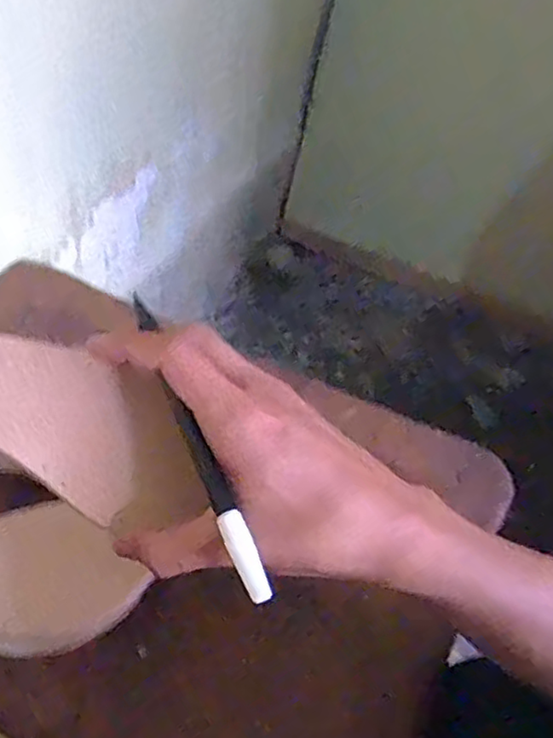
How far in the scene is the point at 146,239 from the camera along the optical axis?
2.740 ft

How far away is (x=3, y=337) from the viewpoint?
0.30 meters

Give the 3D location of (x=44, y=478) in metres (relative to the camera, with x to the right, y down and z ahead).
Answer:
(-0.106, 0.050, 0.290)

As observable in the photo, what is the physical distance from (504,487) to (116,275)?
1.626ft

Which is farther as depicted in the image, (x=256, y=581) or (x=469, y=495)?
(x=469, y=495)

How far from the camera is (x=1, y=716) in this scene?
0.32 m

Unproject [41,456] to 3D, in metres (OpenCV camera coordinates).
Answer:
(-0.108, 0.040, 0.291)

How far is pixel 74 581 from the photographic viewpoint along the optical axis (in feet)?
1.18

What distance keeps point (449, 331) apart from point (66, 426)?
3.352 feet

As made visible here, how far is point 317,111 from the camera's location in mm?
1179

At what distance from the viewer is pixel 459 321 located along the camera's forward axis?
1224 millimetres

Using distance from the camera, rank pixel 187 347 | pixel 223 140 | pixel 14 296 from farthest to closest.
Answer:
pixel 223 140 > pixel 14 296 > pixel 187 347

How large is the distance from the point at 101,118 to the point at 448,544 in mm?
576

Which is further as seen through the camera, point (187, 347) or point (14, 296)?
point (14, 296)

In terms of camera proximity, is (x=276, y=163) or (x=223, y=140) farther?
(x=276, y=163)

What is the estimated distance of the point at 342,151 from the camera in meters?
1.20

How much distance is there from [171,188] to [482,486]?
56.0 centimetres

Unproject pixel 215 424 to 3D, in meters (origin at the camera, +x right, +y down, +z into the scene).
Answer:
(-0.025, 0.023, 0.272)

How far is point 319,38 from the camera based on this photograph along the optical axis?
1107 mm

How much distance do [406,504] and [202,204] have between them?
760 mm

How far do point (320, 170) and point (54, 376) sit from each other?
1014mm

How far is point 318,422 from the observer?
289 millimetres

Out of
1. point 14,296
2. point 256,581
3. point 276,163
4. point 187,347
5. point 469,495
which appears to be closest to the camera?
point 256,581
